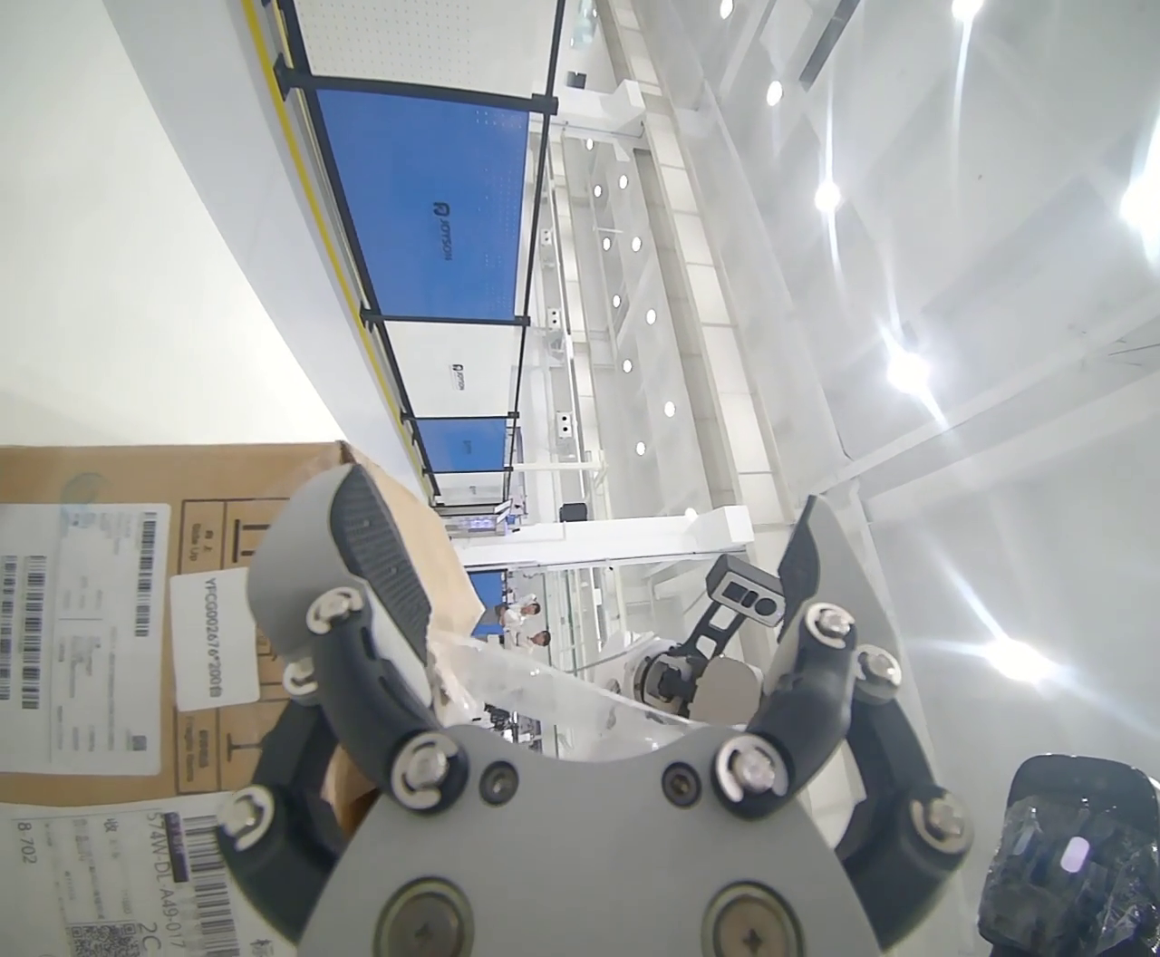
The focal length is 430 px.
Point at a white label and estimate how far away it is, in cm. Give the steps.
Position in the image: (211, 623)
Edges: (209, 572), (219, 706)
Span in pixels = √((219 - 209)² + (706 - 572)²) = 134 px
Actual span ≈ 4.8 cm
Depth = focal length × actual span / span in pixels = 430 × 4.8 / 134 = 15.4 cm
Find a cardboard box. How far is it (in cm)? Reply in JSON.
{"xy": [223, 497], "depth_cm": 15.6}
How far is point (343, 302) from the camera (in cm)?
252.9
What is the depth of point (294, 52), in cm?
156.9
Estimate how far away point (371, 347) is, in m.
3.07
